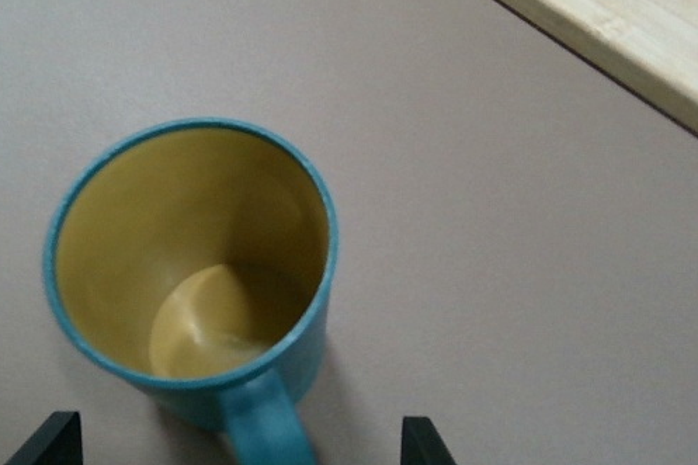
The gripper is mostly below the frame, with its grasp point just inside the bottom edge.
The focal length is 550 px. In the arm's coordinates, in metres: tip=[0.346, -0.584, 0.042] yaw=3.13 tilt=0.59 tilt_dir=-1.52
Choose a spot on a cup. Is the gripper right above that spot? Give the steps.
Cup: pixel (193, 243)
Going straight down, the gripper lands at: (242, 445)
Error right in the image ≈ -0.025 m
Error up in the image ≈ 0.084 m
Image right, in the arm's axes = (cos(yaw), sin(yaw)) = (cos(3.13), sin(3.13)) = (-1.000, 0.012)
Image up, in the arm's axes = (-sin(yaw), cos(yaw)) = (-0.012, -1.000)
Move = error right * image right + error up * image up = -0.025 * (-1.000, 0.012) + 0.084 * (-0.012, -1.000) = (0.024, -0.084) m
Goal = tip + move = (0.346, -0.584) + (0.024, -0.084) = (0.370, -0.668) m
Length of the move = sqrt(0.024^2 + (-0.084)^2) = 0.087 m
Lined up (within 0.02 m)? 0.087 >= 0.02, so no
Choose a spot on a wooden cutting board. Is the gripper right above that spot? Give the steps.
Wooden cutting board: pixel (635, 7)
Going straight down, the gripper lands at: (242, 445)
Error right in the image ≈ 0.207 m
Error up in the image ≈ 0.223 m
Image right, in the arm's axes = (cos(yaw), sin(yaw)) = (cos(3.13), sin(3.13)) = (-1.000, 0.012)
Image up, in the arm's axes = (-sin(yaw), cos(yaw)) = (-0.012, -1.000)
Move = error right * image right + error up * image up = 0.207 * (-1.000, 0.012) + 0.223 * (-0.012, -1.000) = (-0.210, -0.221) m
Goal = tip + move = (0.346, -0.584) + (-0.210, -0.221) = (0.136, -0.805) m
Length of the move = sqrt((-0.210)^2 + (-0.221)^2) = 0.305 m
Lined up (within 0.02 m)? 0.305 >= 0.02, so no
